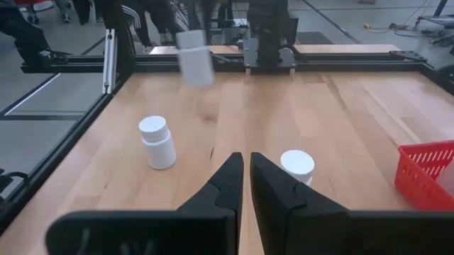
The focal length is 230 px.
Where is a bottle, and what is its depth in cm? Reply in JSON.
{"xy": [157, 134], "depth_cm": 29.7}
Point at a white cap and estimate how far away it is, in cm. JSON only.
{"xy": [296, 161], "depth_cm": 24.5}
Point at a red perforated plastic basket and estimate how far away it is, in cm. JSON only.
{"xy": [426, 158], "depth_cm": 28.2}
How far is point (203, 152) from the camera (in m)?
0.358
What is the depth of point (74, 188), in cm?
30.9
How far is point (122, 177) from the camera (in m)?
0.323
